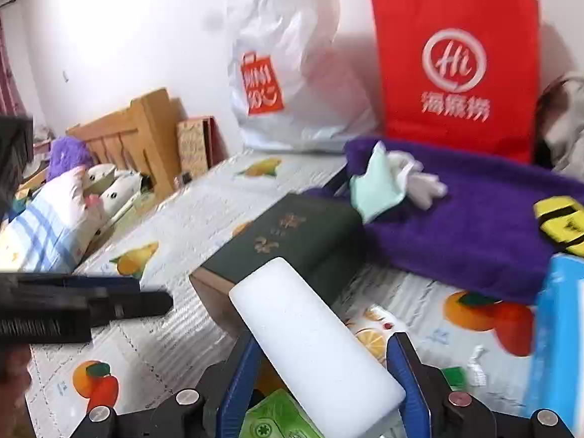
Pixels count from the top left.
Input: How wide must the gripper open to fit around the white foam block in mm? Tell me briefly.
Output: 29 millimetres
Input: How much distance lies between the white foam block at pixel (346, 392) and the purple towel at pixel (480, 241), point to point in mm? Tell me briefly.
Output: Roughly 242 millimetres in a straight line.
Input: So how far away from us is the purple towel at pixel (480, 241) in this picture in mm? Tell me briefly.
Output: Looks like 276 millimetres.
